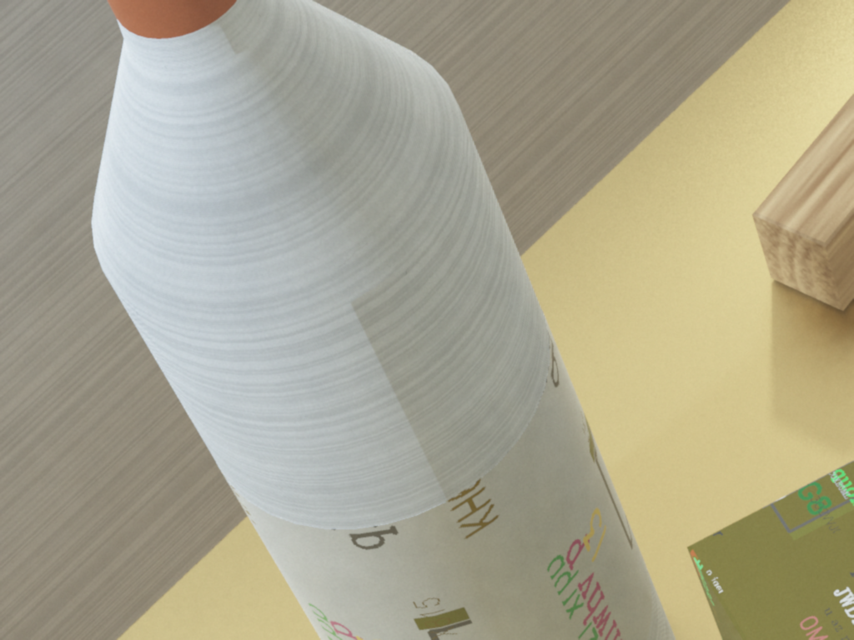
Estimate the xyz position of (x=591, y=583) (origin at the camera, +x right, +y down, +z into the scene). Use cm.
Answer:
(4.2, 6.7, 72.1)

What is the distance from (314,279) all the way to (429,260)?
1.07 inches

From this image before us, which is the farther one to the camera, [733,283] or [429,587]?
[733,283]

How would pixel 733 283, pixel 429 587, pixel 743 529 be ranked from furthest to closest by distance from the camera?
pixel 733 283, pixel 429 587, pixel 743 529

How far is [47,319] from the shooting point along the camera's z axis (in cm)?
112.5

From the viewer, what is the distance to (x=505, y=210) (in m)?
1.294

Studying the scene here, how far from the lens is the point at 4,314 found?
110.8cm

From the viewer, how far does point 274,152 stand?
1.939 feet

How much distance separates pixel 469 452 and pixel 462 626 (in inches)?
2.48

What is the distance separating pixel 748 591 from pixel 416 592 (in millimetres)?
92

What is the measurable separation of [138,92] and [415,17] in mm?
604

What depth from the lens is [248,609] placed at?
0.854 meters

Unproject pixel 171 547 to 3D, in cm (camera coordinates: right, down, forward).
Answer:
(-11.3, 10.1, 124.4)

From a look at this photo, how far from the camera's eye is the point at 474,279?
631 millimetres

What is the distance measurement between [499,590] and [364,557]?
0.039 meters

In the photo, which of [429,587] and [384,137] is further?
[429,587]

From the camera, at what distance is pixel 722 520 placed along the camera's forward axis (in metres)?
0.826

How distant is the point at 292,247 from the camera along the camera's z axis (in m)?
0.598

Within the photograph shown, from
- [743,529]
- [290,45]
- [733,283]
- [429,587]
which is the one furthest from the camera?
[733,283]

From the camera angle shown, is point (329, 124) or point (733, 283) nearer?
point (329, 124)

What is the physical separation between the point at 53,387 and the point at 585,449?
1.570ft

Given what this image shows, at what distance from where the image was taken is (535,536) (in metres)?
0.690

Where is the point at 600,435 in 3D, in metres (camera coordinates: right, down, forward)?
(0.053, 0.035, 0.857)
